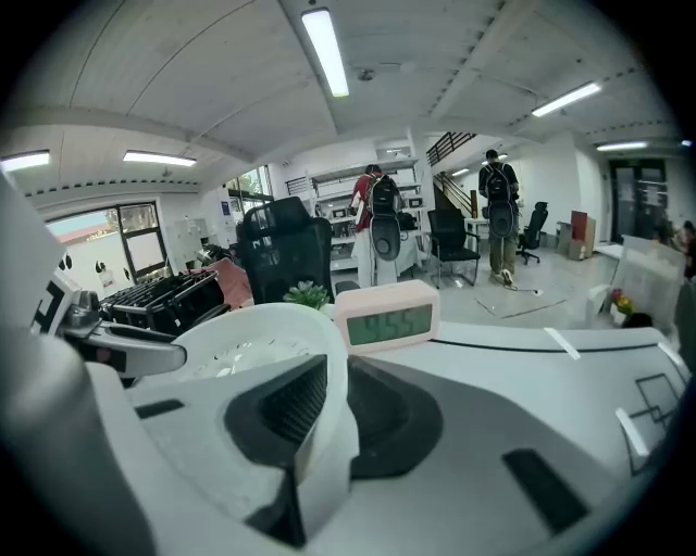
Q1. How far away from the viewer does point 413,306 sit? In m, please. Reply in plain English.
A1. Point 413,306 sits about 0.2m away.

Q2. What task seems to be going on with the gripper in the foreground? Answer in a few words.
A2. Handling a round white container

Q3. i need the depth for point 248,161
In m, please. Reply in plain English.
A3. Close to 2.8m.

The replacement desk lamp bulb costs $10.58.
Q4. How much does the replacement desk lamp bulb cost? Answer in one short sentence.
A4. The replacement desk lamp bulb costs $10.58.

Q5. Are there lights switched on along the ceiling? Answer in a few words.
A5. Yes, several are on.

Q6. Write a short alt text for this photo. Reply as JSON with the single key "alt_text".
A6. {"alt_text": "Fisheye view from a gripper over a white table in a bright workspace, with people standing in the background"}

